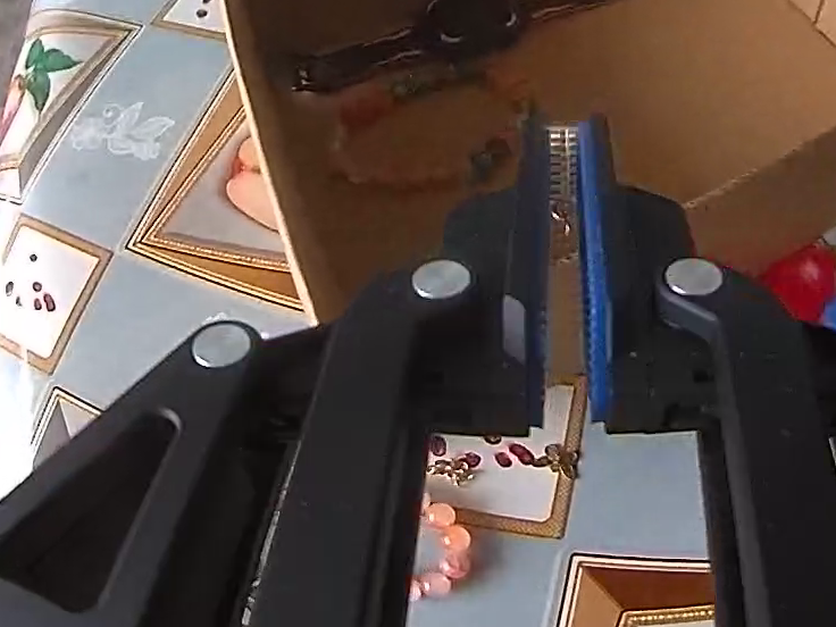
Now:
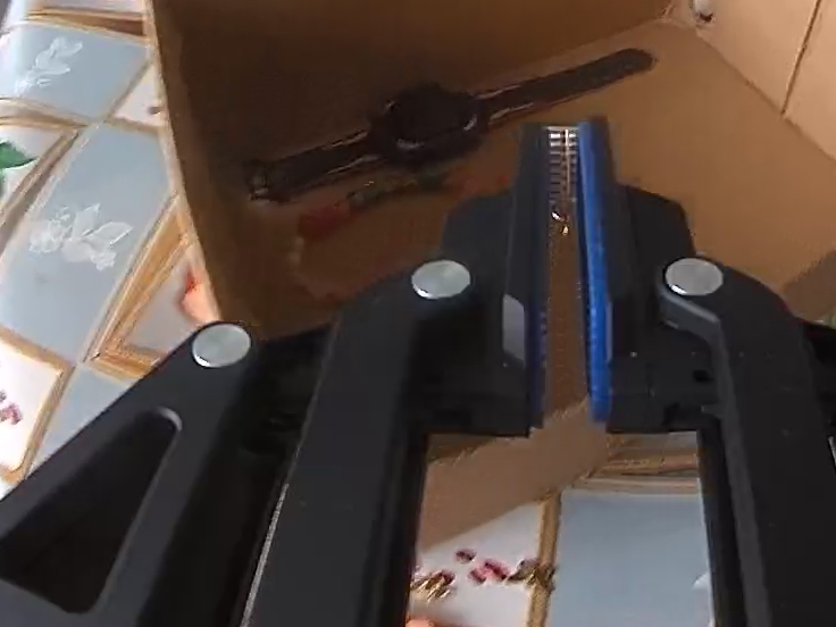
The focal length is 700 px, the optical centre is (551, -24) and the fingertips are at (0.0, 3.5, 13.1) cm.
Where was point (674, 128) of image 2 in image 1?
[706, 38]
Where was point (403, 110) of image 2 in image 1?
[446, 9]
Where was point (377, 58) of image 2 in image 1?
out of view
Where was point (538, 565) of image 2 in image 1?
[563, 451]
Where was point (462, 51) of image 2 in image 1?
out of view
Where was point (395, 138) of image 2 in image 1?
[438, 33]
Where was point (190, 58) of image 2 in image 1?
out of view
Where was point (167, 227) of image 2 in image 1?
[211, 120]
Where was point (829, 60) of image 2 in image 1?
out of view
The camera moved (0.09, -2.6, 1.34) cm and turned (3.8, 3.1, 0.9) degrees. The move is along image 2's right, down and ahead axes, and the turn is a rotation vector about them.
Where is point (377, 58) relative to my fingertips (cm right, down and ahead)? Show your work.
Same point in image 1: out of view, so can't triangulate
Depth by eye ≈ 33.4 cm
Right of the camera ≈ -8.5 cm
Down from the camera ≈ 4.0 cm
Offset = (right, down, depth) - fingertips = (-8.5, 4.0, 33.4) - (0.0, 3.5, 13.1) = (-8.5, 0.5, 20.3) cm
Between the fingers? no
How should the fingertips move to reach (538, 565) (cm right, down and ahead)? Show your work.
Same point in image 1: (563, 451)
Lens distortion: too large to triangulate
Depth by eye ≈ 17.7 cm
Right of the camera ≈ -0.4 cm
Down from the camera ≈ 20.3 cm
Offset = (right, down, depth) - fingertips = (-0.4, 20.3, 17.7) - (0.0, 3.5, 13.1) = (-0.4, 16.8, 4.6) cm
Between the fingers? no
